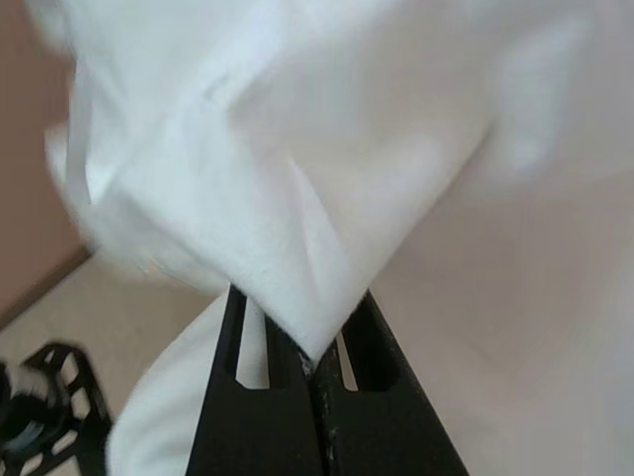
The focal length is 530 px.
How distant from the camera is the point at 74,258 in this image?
1211mm

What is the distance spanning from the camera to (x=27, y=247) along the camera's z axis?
1116 mm

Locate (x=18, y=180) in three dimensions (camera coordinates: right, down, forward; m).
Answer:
(-0.604, -0.116, 1.009)

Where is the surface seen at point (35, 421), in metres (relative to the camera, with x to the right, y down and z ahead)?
(-0.294, 0.192, 0.517)

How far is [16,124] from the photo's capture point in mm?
940

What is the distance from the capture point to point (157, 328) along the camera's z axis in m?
1.144

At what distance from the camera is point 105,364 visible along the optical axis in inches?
44.46

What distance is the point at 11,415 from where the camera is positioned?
495mm

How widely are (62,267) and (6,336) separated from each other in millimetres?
247

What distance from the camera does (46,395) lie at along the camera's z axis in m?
0.534

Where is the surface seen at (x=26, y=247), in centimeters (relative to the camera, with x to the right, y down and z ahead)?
(-65.0, 2.1, 111.6)

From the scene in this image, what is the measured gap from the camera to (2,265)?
110.5 cm

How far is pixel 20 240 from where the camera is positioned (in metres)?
1.096
